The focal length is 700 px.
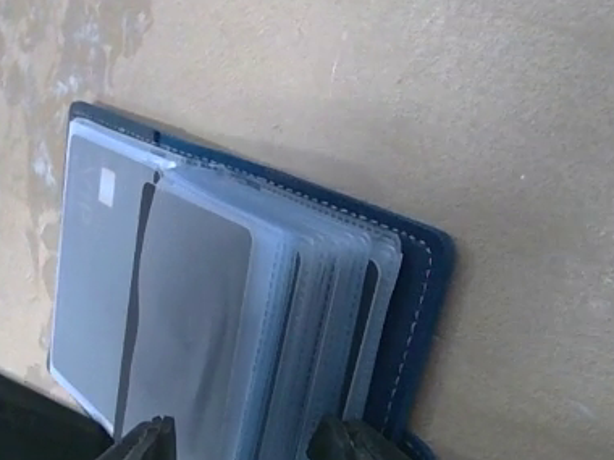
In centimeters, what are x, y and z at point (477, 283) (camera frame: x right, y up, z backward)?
(3.2, -1.0, -13.7)

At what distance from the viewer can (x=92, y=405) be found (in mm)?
218

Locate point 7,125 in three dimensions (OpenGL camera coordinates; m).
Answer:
(-0.130, 0.045, -0.297)

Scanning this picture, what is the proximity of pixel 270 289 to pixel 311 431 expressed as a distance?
3.4 centimetres

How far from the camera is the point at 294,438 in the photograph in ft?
0.50

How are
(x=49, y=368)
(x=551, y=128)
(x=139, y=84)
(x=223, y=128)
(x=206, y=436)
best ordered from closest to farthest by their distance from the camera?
(x=551, y=128) < (x=206, y=436) < (x=223, y=128) < (x=139, y=84) < (x=49, y=368)

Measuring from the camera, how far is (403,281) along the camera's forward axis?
145 millimetres

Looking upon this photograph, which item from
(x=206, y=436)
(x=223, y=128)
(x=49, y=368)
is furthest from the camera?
(x=49, y=368)

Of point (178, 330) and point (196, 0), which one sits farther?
point (196, 0)

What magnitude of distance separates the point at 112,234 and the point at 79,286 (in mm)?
30

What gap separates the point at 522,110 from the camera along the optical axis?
0.13 m

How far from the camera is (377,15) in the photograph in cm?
15.5

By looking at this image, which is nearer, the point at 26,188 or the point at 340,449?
the point at 340,449

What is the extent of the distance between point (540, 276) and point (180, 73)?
123 millimetres

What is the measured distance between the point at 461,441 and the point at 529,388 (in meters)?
0.02

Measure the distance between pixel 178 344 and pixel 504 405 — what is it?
80 millimetres

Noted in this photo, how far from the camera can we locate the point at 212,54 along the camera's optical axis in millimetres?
195

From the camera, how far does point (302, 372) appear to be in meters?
0.15

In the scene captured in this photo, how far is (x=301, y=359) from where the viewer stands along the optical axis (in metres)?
0.15

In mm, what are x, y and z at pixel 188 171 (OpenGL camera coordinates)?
(-31, 15, -181)

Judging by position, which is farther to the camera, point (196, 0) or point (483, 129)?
point (196, 0)

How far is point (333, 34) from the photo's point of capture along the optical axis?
16.3cm
